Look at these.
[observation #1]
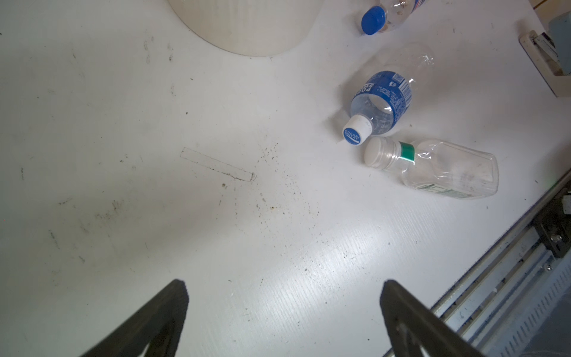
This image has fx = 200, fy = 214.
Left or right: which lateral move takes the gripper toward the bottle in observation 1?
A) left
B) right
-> B) right
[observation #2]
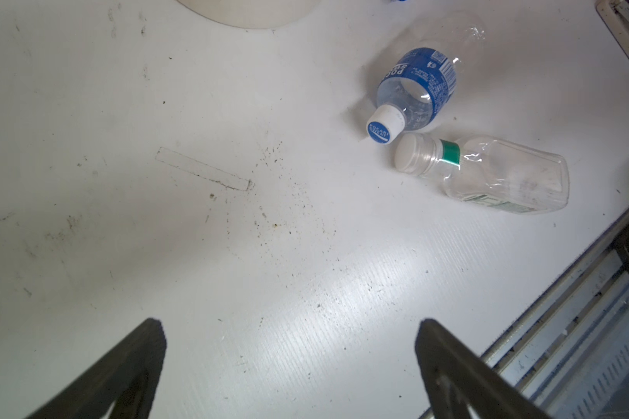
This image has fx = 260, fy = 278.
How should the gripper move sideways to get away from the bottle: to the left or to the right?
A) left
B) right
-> A) left
